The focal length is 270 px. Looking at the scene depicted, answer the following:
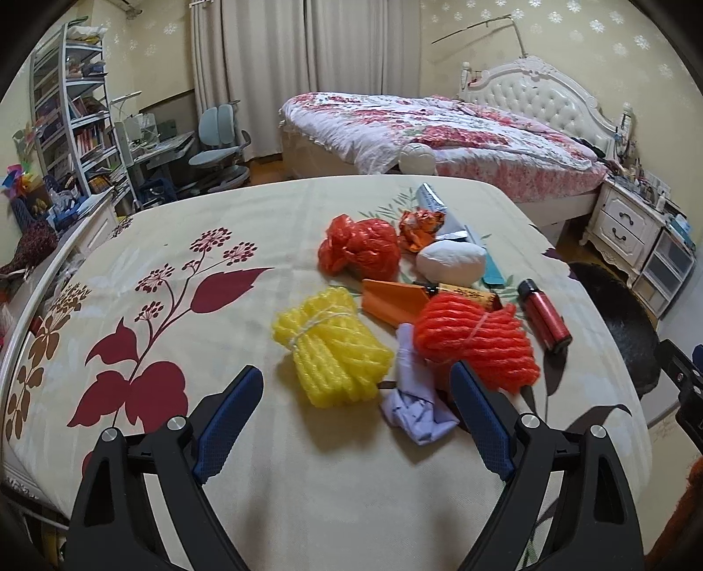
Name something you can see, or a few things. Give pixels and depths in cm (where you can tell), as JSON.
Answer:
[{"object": "orange wrapper", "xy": [420, 228], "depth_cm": 24.1}, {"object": "white wad", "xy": [450, 262], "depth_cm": 20.4}, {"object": "red bottle", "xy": [544, 316], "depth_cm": 18.0}, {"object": "crumpled lilac paper", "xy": [414, 395], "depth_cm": 14.1}, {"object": "orange-red foam net", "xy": [477, 340]}, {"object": "cloth-covered table", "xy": [231, 505], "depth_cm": 10.7}]

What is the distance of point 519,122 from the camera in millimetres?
1287

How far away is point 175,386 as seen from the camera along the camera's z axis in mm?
161

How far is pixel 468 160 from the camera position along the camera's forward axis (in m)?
0.665

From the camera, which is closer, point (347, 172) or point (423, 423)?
point (423, 423)

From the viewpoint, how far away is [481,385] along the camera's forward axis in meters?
0.089

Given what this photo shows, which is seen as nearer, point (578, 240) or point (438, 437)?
point (438, 437)

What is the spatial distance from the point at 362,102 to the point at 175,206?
1.880 metres

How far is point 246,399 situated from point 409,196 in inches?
13.50

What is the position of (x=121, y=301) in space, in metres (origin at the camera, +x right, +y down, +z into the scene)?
(-0.268, 0.007, 0.227)

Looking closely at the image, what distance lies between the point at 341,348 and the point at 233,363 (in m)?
0.093

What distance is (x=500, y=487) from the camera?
11.1 cm

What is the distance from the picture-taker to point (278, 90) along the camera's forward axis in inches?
80.99

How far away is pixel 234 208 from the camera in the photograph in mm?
363

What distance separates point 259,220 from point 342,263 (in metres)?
0.164

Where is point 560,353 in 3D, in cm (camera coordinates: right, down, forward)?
(17.5, 4.9, 17.4)

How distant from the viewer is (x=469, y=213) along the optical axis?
0.332 m

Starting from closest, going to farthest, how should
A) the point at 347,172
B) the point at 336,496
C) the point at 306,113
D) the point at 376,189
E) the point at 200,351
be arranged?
1. the point at 336,496
2. the point at 200,351
3. the point at 376,189
4. the point at 347,172
5. the point at 306,113
